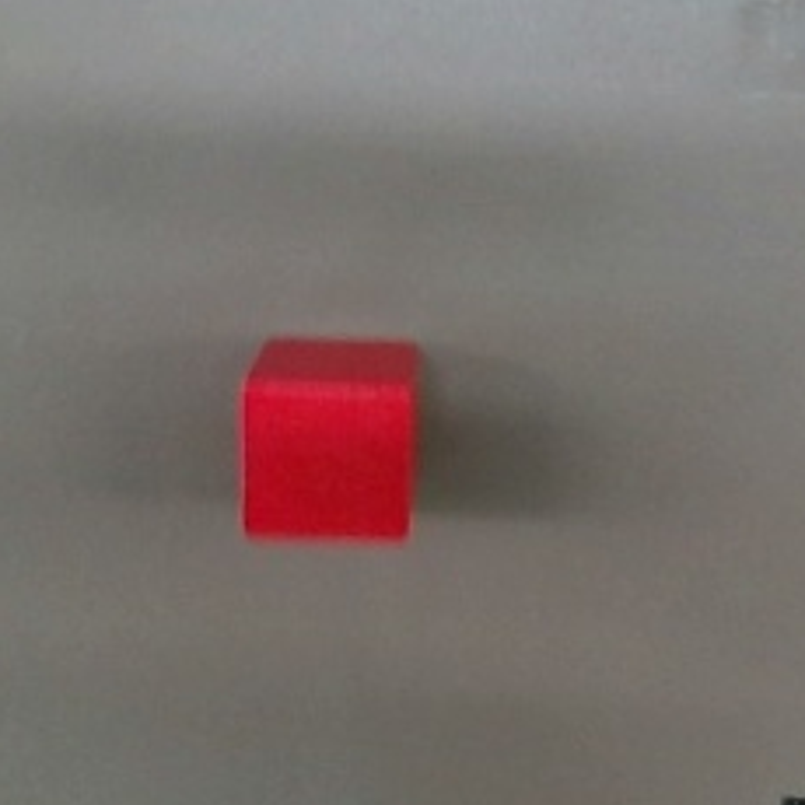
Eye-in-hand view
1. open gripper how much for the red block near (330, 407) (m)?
0.049
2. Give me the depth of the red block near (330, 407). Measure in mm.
391
